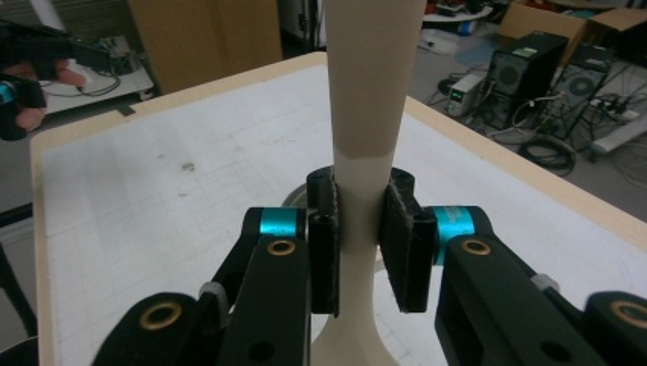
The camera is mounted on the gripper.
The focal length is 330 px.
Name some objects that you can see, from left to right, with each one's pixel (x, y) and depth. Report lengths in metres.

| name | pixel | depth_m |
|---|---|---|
| round metal object | [162, 314] | 0.063 |
| brown wooden cabinet | [188, 43] | 1.797 |
| round metal object | [276, 247] | 0.080 |
| round metal object | [298, 199] | 0.398 |
| round metal object | [472, 246] | 0.080 |
| cardboard box | [519, 20] | 2.271 |
| black computer tower | [522, 70] | 1.457 |
| black computer tower | [589, 66] | 1.371 |

